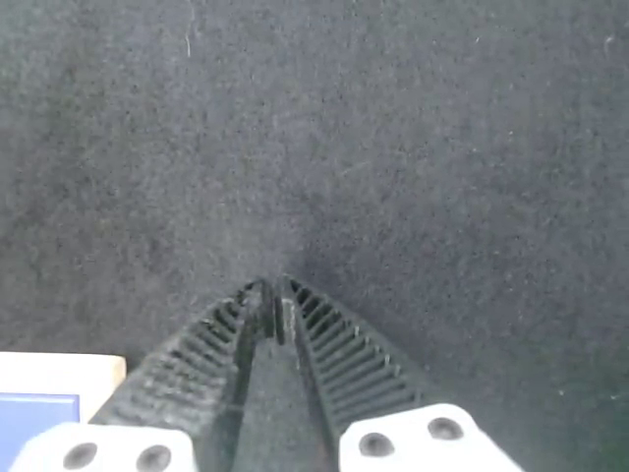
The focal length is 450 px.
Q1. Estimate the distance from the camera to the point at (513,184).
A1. roughly 5.4 in

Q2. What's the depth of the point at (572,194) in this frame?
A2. roughly 5.3 in

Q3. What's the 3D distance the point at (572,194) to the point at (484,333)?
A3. roughly 2.0 in

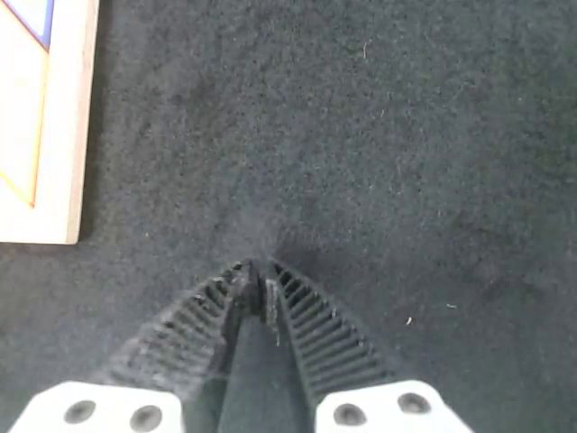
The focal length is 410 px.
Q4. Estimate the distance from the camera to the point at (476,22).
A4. roughly 5.7 in

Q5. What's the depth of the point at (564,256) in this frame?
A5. roughly 5.5 in

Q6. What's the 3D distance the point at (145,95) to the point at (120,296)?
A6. roughly 2.7 in

